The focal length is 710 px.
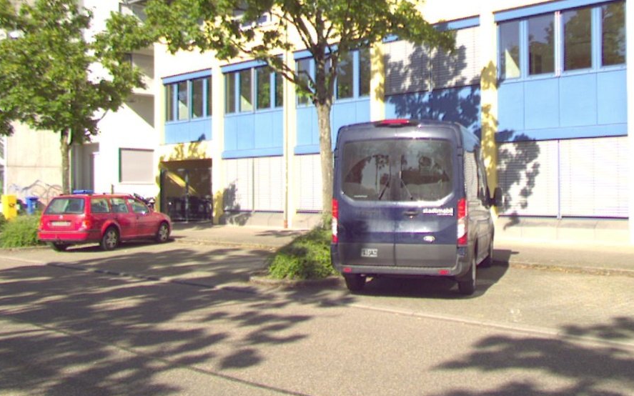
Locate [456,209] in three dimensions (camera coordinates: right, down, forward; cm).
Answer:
(188, 15, 947)

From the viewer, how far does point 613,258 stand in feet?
46.3

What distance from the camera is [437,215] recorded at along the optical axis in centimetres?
959

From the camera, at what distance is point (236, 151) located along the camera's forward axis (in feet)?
88.8

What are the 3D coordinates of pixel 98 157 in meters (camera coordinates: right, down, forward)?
(-13.50, -2.47, 44.92)

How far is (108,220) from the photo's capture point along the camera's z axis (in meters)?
18.7

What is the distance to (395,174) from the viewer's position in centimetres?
975

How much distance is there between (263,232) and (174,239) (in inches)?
127

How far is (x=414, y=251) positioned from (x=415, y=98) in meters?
12.2

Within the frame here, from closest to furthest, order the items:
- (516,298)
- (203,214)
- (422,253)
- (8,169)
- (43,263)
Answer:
(422,253) → (516,298) → (43,263) → (203,214) → (8,169)

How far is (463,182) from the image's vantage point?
960 cm

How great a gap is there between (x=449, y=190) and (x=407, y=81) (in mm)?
12289

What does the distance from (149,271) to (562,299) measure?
8.28m

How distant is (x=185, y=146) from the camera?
29.0 m

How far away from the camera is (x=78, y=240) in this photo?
17887mm

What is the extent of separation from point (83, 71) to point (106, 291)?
10843mm

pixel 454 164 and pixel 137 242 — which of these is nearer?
pixel 454 164

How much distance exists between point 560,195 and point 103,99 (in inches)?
524

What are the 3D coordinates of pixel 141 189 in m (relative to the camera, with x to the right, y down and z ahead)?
(-10.87, -0.54, 44.96)

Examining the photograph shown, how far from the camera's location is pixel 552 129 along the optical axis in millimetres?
18102

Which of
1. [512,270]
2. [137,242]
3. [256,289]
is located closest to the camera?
[256,289]

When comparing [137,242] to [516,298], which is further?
[137,242]

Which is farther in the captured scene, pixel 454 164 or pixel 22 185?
pixel 22 185
